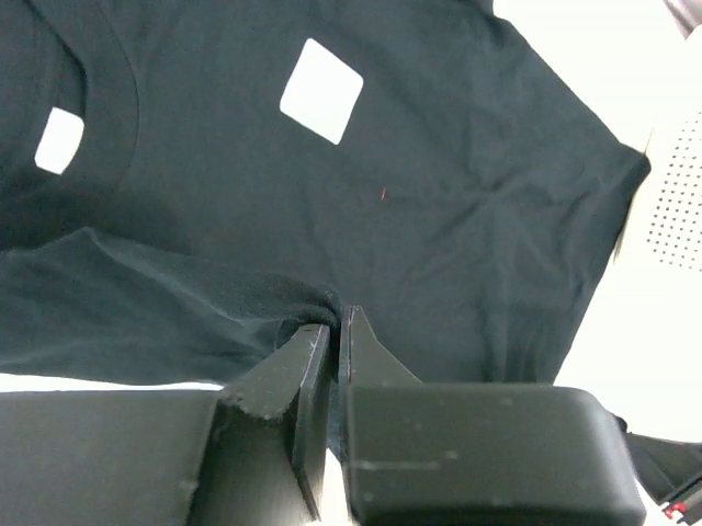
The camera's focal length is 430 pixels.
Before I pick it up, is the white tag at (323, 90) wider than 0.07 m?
nope
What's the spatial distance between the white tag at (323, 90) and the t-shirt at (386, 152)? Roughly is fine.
0.07 m
